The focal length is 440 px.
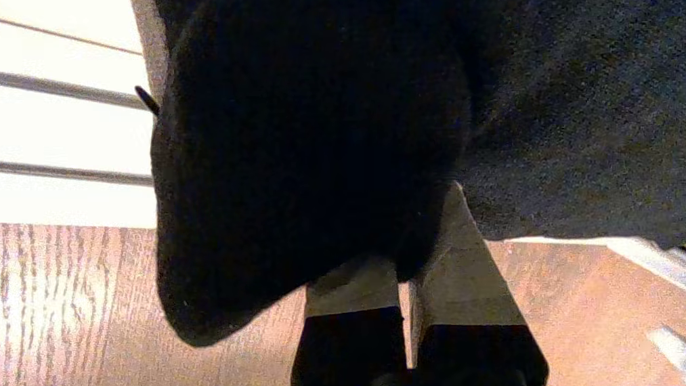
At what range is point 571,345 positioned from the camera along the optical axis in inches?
27.79

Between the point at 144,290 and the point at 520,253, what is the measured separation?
0.415 meters

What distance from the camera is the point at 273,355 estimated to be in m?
0.486

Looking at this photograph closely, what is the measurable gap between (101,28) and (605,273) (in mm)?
711

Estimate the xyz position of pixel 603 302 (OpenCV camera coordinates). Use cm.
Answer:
(41.3, 17.3, 69.5)

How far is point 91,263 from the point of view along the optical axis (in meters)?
0.351

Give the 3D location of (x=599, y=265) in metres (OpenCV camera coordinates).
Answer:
(0.374, 0.105, 0.637)

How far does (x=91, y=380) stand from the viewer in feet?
1.269

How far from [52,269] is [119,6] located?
0.217m

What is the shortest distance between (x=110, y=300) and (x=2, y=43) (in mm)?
225

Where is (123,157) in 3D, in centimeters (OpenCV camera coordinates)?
(-10.7, -1.7, 21.5)

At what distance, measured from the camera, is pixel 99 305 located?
14.41 inches

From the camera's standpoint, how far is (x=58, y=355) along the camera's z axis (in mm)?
364

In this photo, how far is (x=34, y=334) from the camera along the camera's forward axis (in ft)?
1.143

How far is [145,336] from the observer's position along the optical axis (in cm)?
39.8

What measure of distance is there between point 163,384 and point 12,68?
31.9 cm

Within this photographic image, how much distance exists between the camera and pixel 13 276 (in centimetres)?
32.5
